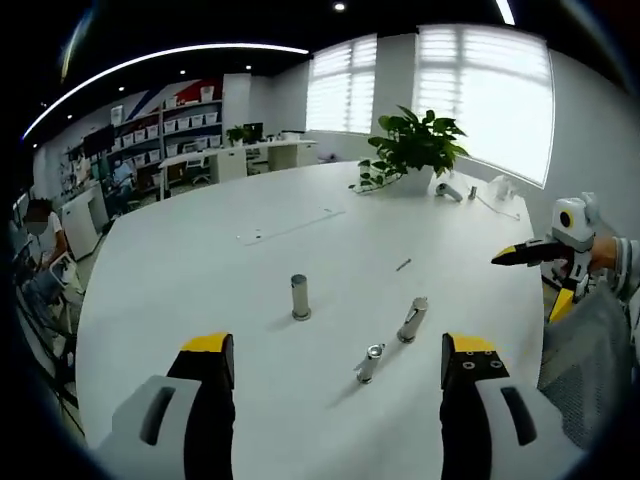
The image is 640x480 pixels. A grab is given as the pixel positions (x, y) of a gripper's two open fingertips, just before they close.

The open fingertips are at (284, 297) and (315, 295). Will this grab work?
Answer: Yes

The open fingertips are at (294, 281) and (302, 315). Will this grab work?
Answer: Yes

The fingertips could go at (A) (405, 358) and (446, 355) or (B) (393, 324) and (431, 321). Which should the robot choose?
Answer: B

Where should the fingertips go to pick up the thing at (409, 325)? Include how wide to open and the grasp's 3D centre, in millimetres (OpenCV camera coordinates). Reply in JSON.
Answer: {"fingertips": [[398, 312], [427, 329]], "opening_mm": 43, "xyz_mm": [96, 93, 232]}

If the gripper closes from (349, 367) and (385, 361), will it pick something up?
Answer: Yes

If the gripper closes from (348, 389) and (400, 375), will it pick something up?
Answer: No

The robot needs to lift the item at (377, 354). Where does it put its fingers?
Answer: [[362, 344], [376, 387]]

